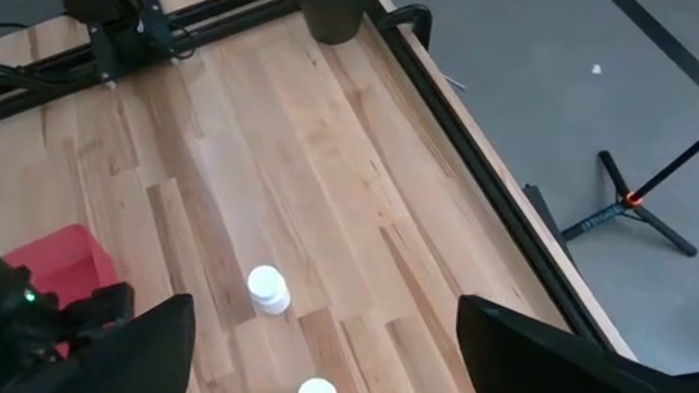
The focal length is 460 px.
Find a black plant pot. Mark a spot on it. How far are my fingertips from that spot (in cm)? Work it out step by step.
Where the fingertips would meet: pixel (334, 310), depth: about 10.9 cm
Black plant pot: pixel (333, 30), depth: about 66.9 cm
Forward = object depth - fingertip depth = 66.9 - 10.9 = 56.0 cm
Right of the fingertips: about 5.2 cm
Down from the fingertips: about -31.7 cm
Total distance = sqrt(forward^2 + right^2 + down^2) = sqrt(56.0^2 + 5.2^2 + (-31.7)^2) = 64.6 cm
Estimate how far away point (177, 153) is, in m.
0.65
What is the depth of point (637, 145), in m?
1.51
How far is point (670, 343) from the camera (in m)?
1.25
